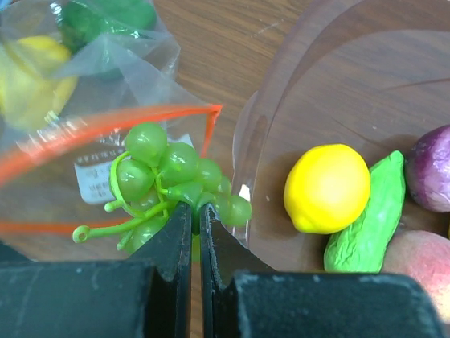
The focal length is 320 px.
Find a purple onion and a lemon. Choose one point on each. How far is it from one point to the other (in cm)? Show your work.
Purple onion: pixel (427, 162), depth: about 27.0 cm
Lemon: pixel (327, 183), depth: about 25.2 cm
Offset across the image: about 9.7 cm
Depth offset = 27.0 - 25.2 = 1.8 cm
Distance = sqrt(offset across the image^2 + depth offset^2) = sqrt(9.7^2 + 1.8^2) = 9.9 cm
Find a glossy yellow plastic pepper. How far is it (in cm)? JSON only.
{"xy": [13, 71], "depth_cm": 32.1}
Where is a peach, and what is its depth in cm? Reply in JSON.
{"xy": [419, 253], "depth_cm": 25.2}
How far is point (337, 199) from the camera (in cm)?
25.0
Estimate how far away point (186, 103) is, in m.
0.334
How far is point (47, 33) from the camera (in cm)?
32.8
